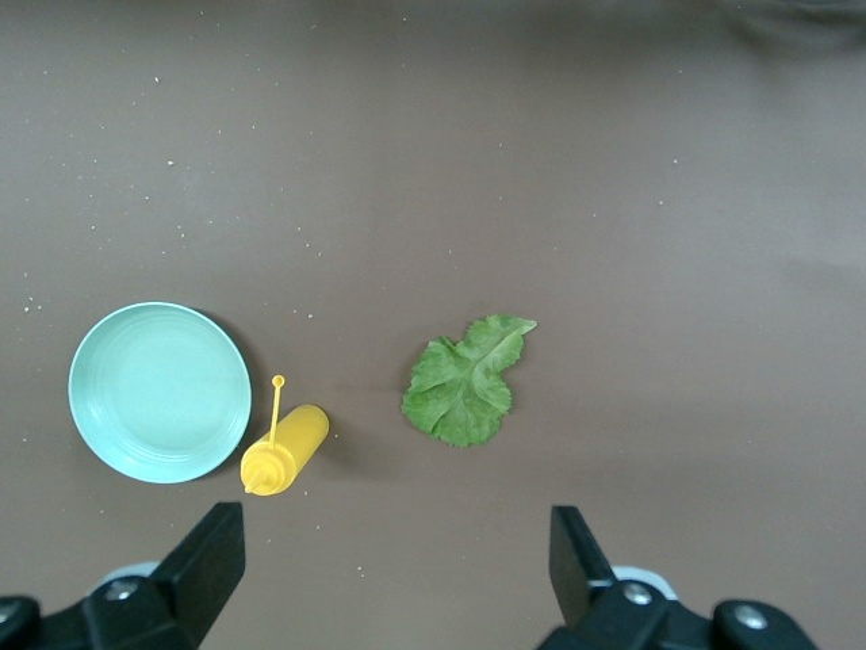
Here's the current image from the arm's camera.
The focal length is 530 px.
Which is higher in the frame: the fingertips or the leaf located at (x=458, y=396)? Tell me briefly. The leaf located at (x=458, y=396) is higher in the frame.
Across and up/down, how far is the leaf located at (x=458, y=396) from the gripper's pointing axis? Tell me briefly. Shift 3.8 cm to the right and 6.3 cm down.
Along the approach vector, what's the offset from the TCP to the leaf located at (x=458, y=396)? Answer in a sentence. In the pointing direction, the distance still to close between the jaws and the leaf located at (x=458, y=396) is 40.6 cm.
